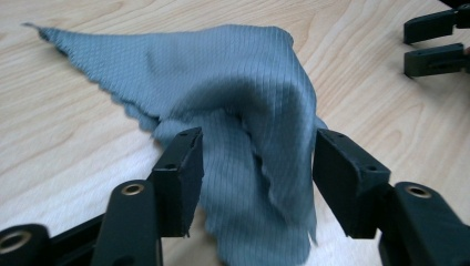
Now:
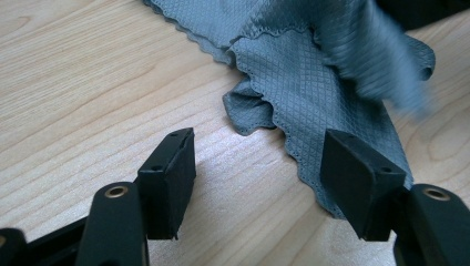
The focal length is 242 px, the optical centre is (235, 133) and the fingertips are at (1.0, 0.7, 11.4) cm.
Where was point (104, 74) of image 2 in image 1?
[10, 145]
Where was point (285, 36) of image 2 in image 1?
[216, 112]
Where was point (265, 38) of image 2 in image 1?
[196, 118]
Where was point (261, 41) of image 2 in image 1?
[192, 123]
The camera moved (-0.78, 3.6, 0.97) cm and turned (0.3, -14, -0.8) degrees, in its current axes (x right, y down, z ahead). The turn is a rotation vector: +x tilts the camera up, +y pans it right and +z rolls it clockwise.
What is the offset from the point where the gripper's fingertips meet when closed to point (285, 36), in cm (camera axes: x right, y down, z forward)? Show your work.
Match in image 1: (216, 112)
Lens distortion: small
With the camera's turn undone = (216, 112) rotated by (-0.3, 14, 0.8) degrees = (276, 113)
Parallax in y = 113 - 36 = 77 px
Pixels from centre = 113 - 133 = -20 px
Depth = (focal length · move down - pixels from centre · move ahead) / parallax = (242 · 3.6 - (-20) · 0.97) / 77 = (871.2 - (-19.4)) / 77 = 890.6 / 77 = 11.6 cm
Right of the camera = (x - centre x) · depth / focal length = (285 - 235) · 11.6 / 242 = 2.4 cm
Down from the camera = (y - centre y) · depth / focal length = (36 - 133) · 11.6 / 242 = -4.6 cm
Offset = (right, down, depth) - fingertips = (2.4, -4.6, 11.6) - (1.0, 0.7, 11.4) = (1.4, -5.3, 0.2) cm
Is that point where the fingertips would close? no
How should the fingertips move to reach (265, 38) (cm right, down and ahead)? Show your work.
Match in image 1: (196, 118)
Lens distortion: small
With the camera's turn undone = (196, 118) rotated by (-0.3, 14, 0.8) degrees = (256, 119)
Parallax in y = 119 - 38 = 81 px
Pixels from centre = 119 - 133 = -14 px
Depth = (focal length · move down - pixels from centre · move ahead) / parallax = (242 · 3.6 - (-14) · 0.97) / 81 = (871.2 - (-13.58)) / 81 = 884.78 / 81 = 10.9 cm
Right of the camera = (x - centre x) · depth / focal length = (265 - 235) · 10.9 / 242 = 1.4 cm
Down from the camera = (y - centre y) · depth / focal length = (38 - 133) · 10.9 / 242 = -4.3 cm
Offset = (right, down, depth) - fingertips = (1.4, -4.3, 10.9) - (1.0, 0.7, 11.4) = (0.4, -5.0, -0.5) cm
Is that point where the fingertips would close? no
